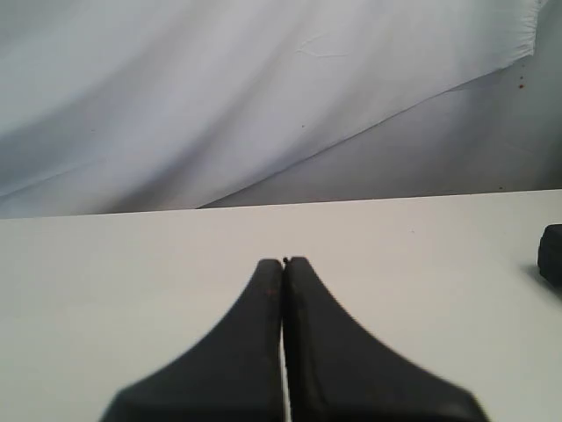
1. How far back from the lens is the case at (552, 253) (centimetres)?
46.2 cm
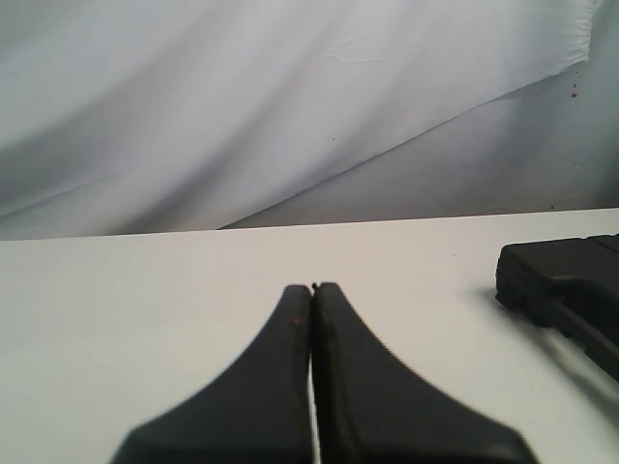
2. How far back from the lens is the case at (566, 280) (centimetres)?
46.3 cm
